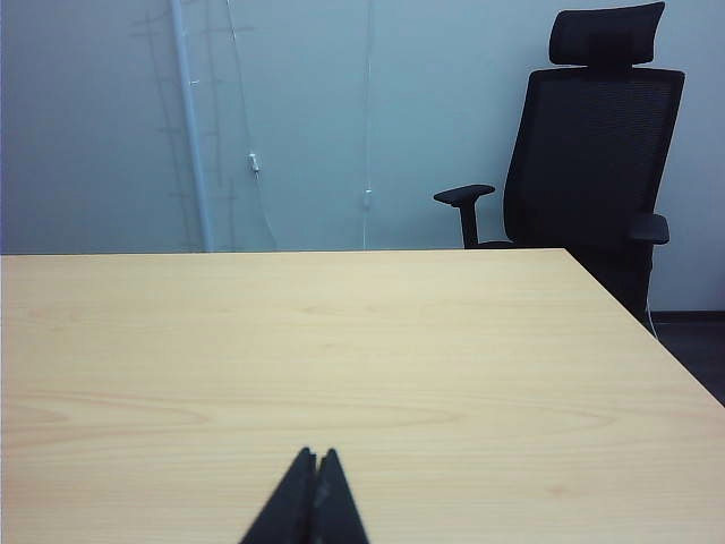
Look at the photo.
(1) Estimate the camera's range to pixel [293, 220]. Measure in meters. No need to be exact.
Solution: about 1.94 m
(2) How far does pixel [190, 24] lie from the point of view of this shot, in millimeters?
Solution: about 1688 mm
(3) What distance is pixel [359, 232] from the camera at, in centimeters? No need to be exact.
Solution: about 194 cm
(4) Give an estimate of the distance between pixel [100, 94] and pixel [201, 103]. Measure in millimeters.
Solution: about 339 mm
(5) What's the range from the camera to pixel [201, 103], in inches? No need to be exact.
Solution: about 70 in
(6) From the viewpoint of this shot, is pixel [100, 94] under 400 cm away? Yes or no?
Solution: yes
